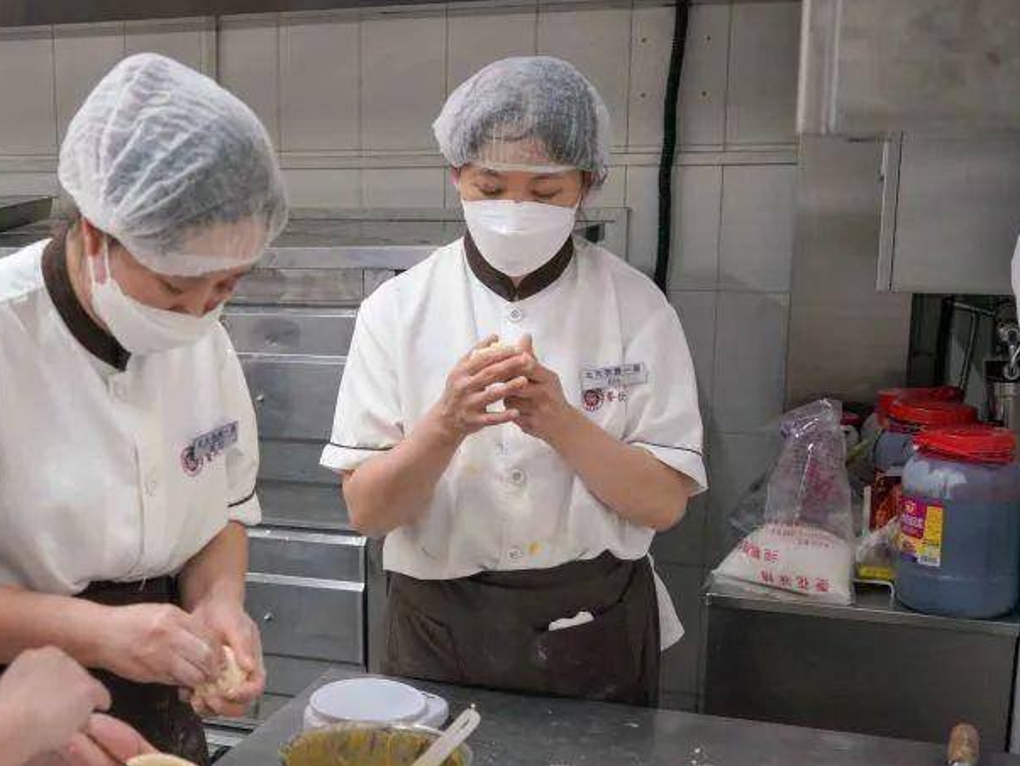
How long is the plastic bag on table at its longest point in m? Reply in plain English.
The object referred to as the plastic bag on table is roughly 0.30 meters long.
